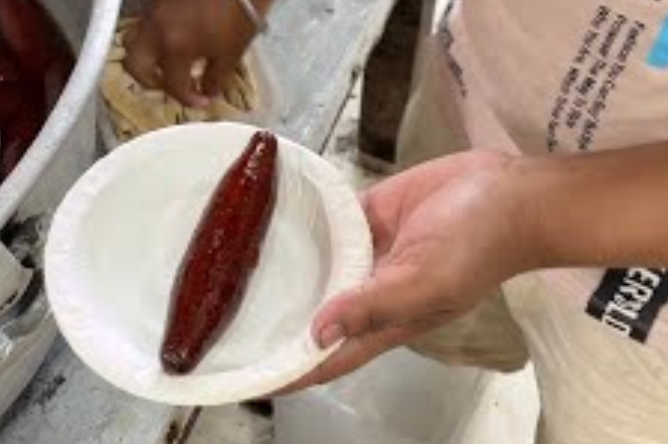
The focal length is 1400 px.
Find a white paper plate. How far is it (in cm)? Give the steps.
Position in the image: (150, 248)
Opposite edges: (46, 275), (368, 251)
Size in pixels = sqrt((368 - 46)^2 + (275 - 251)^2) = 323 px
Physical size ≈ 19.1 cm
Depth = focal length * physical size / size in pixels = 1400 * 19.1 / 323 = 82.8 cm
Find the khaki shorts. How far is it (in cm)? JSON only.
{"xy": [577, 370], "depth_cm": 103.3}
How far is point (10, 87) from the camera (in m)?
0.969
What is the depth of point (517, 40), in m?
0.935
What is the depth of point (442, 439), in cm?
122.8
